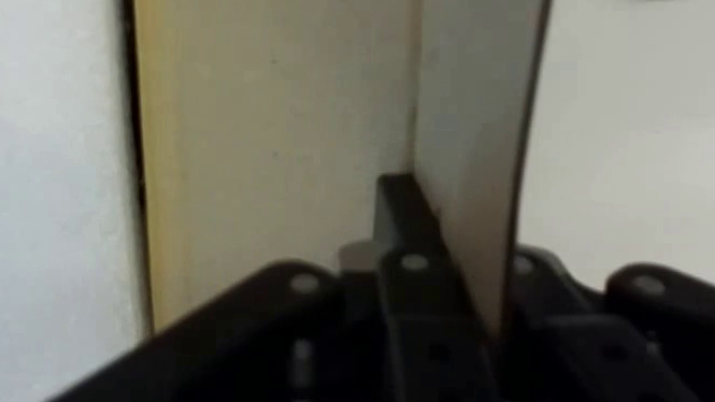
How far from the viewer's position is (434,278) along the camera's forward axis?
0.413 feet

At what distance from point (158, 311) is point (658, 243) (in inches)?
6.25

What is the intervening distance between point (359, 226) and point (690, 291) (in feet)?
0.281

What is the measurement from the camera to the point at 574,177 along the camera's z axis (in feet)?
0.847

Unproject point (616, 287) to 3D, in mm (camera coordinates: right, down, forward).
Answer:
(39, 13, 126)

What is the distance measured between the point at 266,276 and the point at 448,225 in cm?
3.8

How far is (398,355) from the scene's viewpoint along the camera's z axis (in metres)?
0.099

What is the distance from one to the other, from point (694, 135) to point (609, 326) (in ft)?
0.529

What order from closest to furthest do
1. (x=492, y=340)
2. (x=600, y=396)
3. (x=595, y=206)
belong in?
(x=600, y=396) → (x=492, y=340) → (x=595, y=206)

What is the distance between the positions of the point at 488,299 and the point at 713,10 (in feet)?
0.513

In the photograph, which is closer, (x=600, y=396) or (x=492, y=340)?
(x=600, y=396)

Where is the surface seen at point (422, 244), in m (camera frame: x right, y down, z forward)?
(0.011, 0.007, 0.138)

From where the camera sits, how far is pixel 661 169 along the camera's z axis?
0.254m

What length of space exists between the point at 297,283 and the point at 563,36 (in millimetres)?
156

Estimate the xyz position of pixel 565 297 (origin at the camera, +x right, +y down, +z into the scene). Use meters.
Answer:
(0.030, 0.014, 0.123)

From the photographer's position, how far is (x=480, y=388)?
9.4cm

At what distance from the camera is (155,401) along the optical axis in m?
0.094

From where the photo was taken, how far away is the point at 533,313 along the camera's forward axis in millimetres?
115

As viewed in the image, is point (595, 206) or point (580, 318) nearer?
point (580, 318)

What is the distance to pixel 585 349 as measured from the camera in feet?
0.337

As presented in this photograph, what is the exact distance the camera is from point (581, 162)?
25.6 centimetres

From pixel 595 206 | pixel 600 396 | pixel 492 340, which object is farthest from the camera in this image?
pixel 595 206
